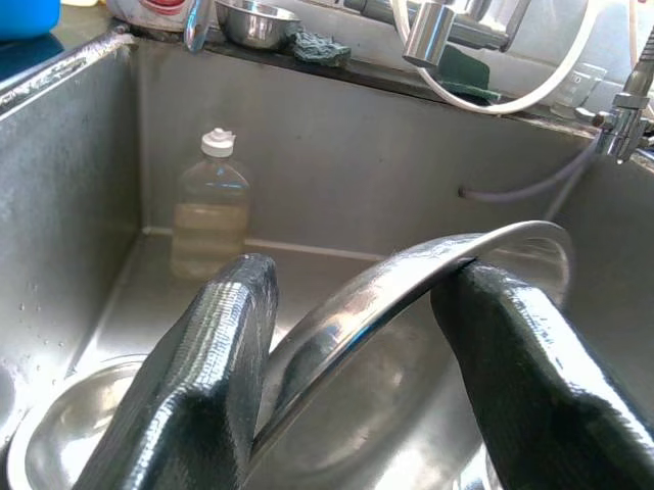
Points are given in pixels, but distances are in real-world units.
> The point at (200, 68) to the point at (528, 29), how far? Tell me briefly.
My estimate is 365 millimetres.
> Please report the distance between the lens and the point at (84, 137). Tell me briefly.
That's 284 millimetres.
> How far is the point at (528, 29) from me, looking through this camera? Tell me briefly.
It's about 458 millimetres away.
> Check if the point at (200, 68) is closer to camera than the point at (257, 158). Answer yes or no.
Yes
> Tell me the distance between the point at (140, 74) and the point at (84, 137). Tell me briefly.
They're about 128 millimetres apart.
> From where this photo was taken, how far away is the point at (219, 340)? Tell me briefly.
It's about 62 millimetres away.
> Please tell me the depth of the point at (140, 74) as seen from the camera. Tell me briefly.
That's 381 millimetres.
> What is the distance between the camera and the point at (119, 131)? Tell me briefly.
I'd say 352 millimetres.
